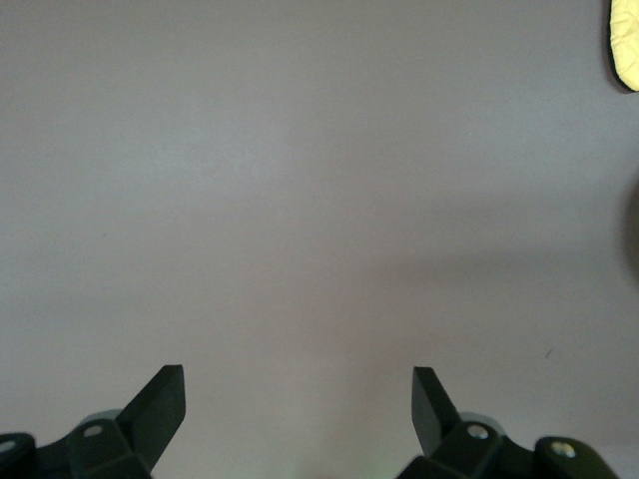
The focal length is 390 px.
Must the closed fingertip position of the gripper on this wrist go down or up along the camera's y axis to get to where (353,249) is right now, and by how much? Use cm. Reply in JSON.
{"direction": "up", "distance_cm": 5.3}

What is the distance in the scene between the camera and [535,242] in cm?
60.2

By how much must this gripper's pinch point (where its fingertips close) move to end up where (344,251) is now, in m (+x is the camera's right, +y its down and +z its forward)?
(0.046, -0.049, 0.452)

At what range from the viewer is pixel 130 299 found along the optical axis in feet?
2.117

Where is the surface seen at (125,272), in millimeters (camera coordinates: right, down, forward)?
(-327, 48, 638)

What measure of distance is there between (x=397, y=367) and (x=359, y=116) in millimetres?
410

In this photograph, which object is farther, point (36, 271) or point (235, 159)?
point (36, 271)

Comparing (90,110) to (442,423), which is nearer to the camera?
(442,423)

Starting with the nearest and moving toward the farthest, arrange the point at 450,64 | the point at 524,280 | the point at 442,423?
the point at 442,423 → the point at 450,64 → the point at 524,280

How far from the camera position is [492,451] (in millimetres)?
97

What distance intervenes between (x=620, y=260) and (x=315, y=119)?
525 mm

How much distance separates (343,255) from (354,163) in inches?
5.74

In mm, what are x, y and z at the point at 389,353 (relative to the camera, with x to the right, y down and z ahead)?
(112, 183, 642)

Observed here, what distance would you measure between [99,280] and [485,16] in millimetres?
726

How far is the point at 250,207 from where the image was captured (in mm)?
610

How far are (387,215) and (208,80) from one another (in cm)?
34.1

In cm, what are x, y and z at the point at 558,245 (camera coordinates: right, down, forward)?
(36.9, 0.3, 60.1)

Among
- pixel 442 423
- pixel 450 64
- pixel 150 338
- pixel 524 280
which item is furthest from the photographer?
pixel 150 338

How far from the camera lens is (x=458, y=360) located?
2.098 feet

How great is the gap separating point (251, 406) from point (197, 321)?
0.577ft

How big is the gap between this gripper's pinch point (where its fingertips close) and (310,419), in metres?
0.560

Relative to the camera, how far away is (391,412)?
660mm

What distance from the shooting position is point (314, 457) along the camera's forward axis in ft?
2.233

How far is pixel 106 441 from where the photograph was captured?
100 millimetres

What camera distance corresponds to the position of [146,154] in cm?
60.3

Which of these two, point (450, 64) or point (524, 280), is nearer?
point (450, 64)

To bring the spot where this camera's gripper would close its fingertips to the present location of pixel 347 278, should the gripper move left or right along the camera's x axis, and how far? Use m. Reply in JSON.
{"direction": "right", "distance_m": 0.051}
